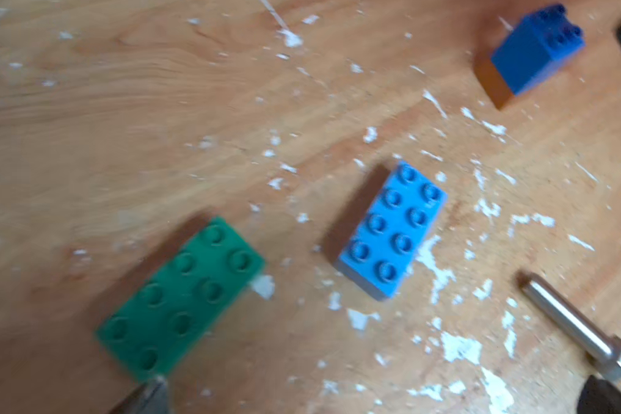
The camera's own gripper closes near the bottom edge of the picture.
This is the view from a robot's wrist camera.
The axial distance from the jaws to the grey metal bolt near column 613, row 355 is 9.3 cm.
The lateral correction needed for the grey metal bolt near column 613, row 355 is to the right.
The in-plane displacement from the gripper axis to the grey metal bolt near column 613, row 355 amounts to 13.2 cm to the right and 9.8 cm down.
